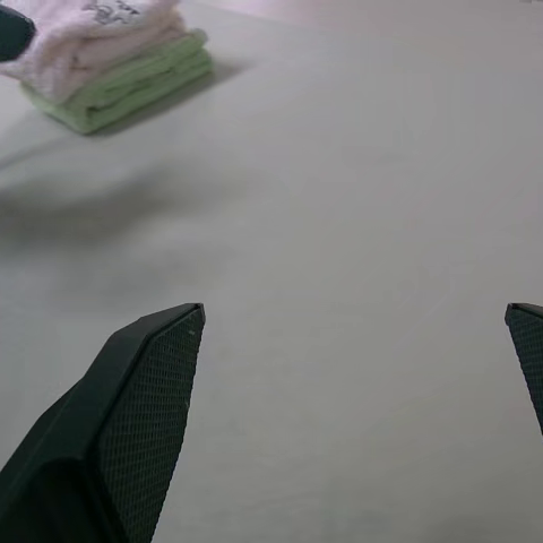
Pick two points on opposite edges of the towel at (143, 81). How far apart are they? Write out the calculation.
Actual size ~ 17.1 cm
Opposite edges: (44, 112), (211, 60)
Size in pixels = sqrt((211 - 44)**2 + (112 - 60)**2) = 175 px
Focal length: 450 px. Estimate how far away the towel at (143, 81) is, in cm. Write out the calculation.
Distance from the camera = focal length * actual size / size in pixels = 450 * 17.1 / 175 = 44.0 cm
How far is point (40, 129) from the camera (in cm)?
41.8
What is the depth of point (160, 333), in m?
0.08
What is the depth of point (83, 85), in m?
0.40
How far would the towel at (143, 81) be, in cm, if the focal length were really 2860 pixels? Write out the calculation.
Distance from the camera = focal length * actual size / size in pixels = 2860 * 17.1 / 175 = 279.5 cm
